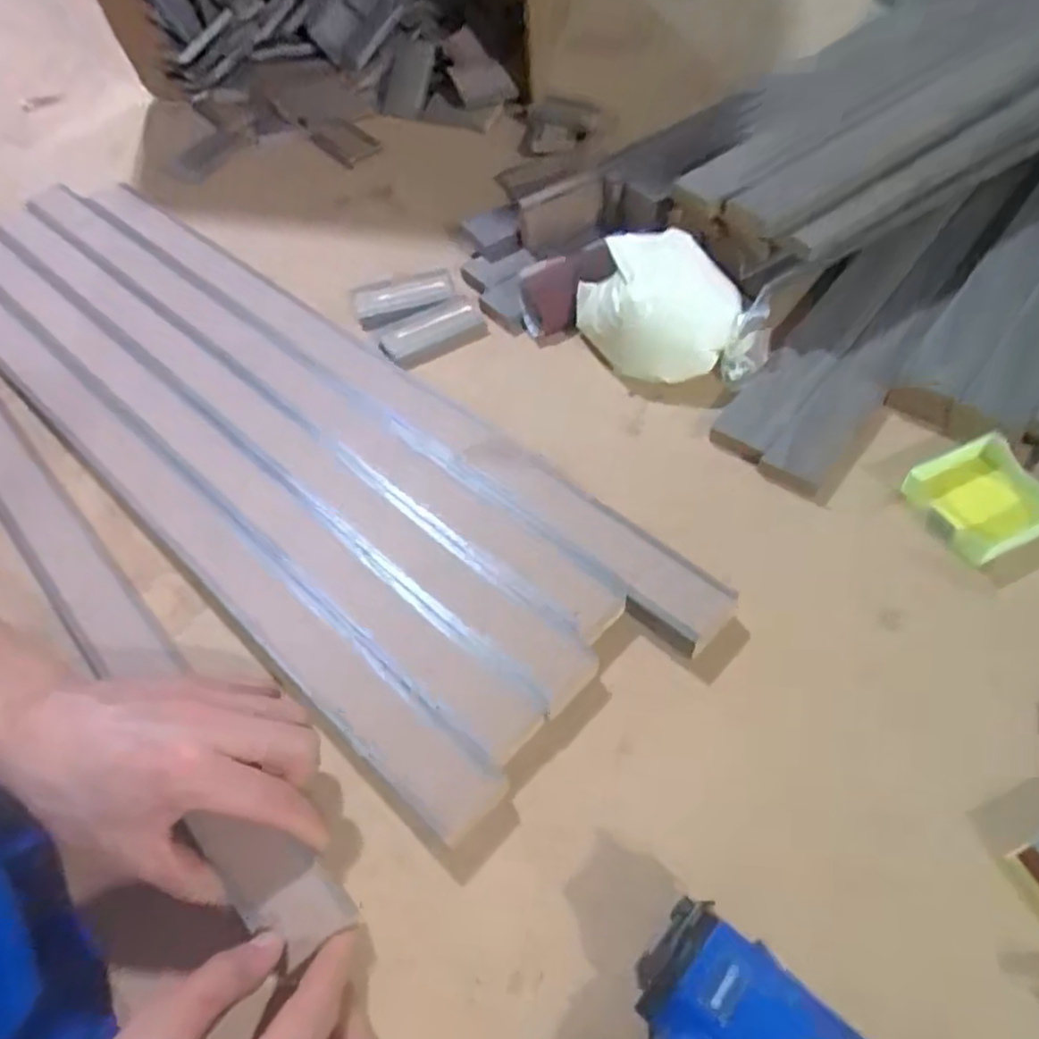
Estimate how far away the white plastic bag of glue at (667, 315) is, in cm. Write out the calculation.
Edge pixels: (575, 313), (746, 314)
Real size ≈ 12.2 cm
Size in the image = sqrt((746 - 575)^2 + (314 - 313)^2) = 171 px
Focal length ≈ 710 px
Depth = focal length * real size / size in the image = 710 * 12.2 / 171 = 50.7 cm
